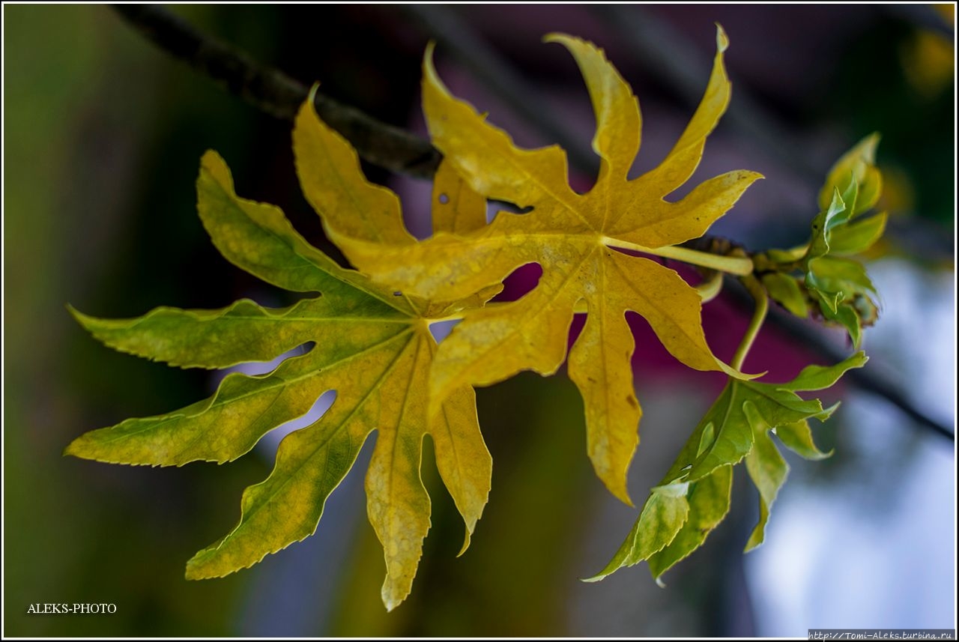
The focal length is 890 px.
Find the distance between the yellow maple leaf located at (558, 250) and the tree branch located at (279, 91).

Looks like 16 cm.

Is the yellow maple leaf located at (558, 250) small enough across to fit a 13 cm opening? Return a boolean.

False

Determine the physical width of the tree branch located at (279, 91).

2 cm or so.

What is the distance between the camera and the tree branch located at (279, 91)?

41 cm or so.

